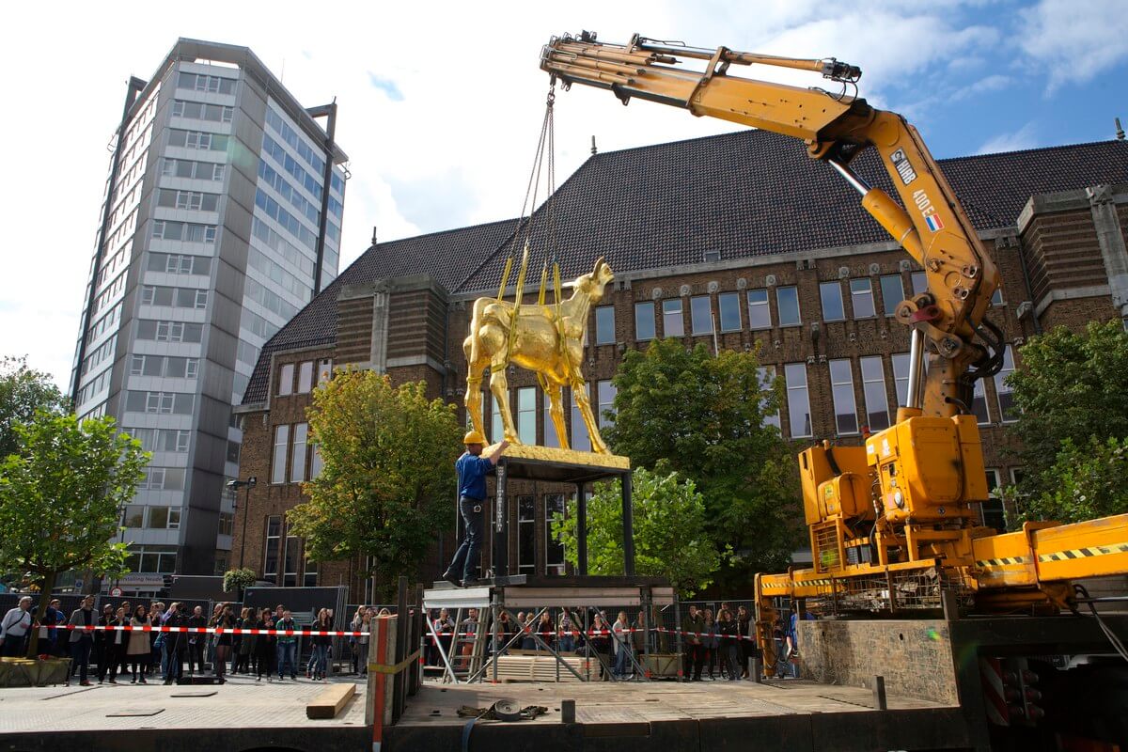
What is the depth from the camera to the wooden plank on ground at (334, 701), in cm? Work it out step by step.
Edge pixels: (312, 719), (353, 683)
Real span across the view ≈ 38.1 cm
Span in the image = √((353 − 312)² + (719 − 683)²) = 55 px
Focal length ≈ 780 px
Depth = focal length × real span / span in the image = 780 × 38.1 / 55 = 540.3 cm
